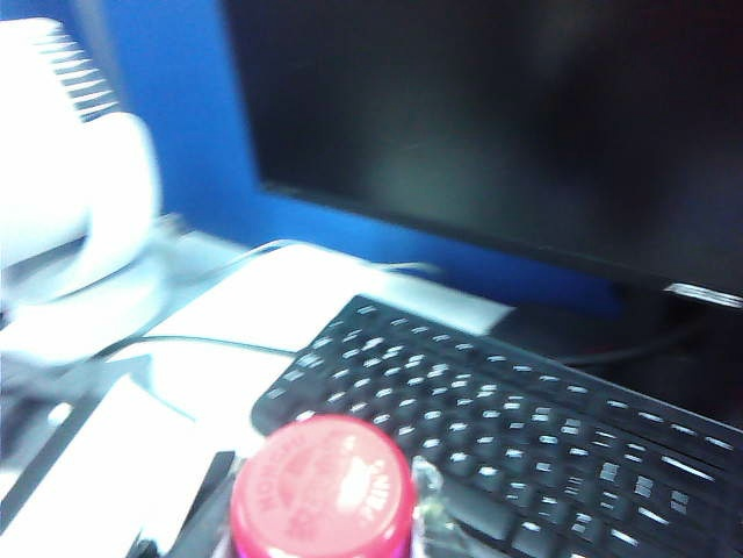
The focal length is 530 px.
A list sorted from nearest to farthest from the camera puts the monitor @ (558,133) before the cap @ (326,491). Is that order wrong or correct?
wrong

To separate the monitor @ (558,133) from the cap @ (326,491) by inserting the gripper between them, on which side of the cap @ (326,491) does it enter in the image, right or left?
right

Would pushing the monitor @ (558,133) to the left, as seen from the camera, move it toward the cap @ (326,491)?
yes

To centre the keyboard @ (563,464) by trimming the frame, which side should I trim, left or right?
left

